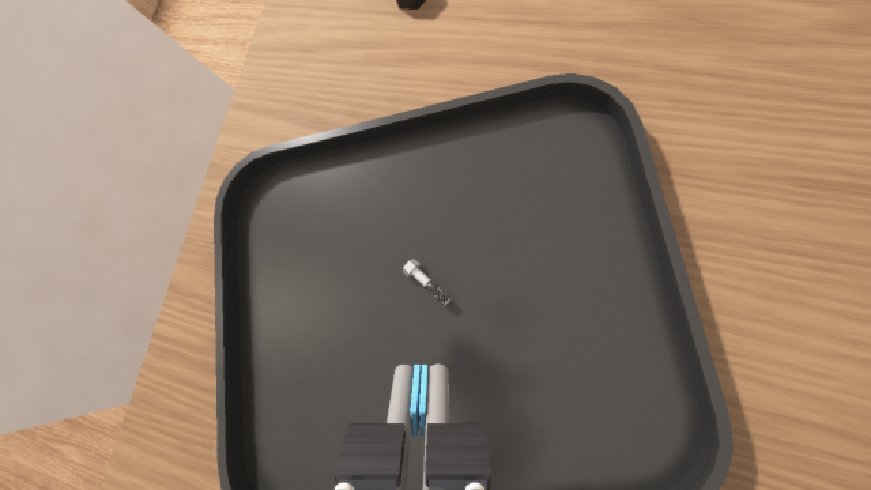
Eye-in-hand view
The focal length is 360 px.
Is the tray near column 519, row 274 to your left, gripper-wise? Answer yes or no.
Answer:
no
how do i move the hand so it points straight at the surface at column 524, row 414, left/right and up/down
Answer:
5.4 centimetres right; 5.6 centimetres down
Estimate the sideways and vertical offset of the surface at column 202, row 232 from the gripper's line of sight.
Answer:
16.8 centimetres left; 0.9 centimetres up
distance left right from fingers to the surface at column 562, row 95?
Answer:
8.3 centimetres right
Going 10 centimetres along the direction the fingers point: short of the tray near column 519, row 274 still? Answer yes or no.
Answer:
no
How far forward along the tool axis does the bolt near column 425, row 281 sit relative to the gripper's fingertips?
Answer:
approximately 7.3 centimetres
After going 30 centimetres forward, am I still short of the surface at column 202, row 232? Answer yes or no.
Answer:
no
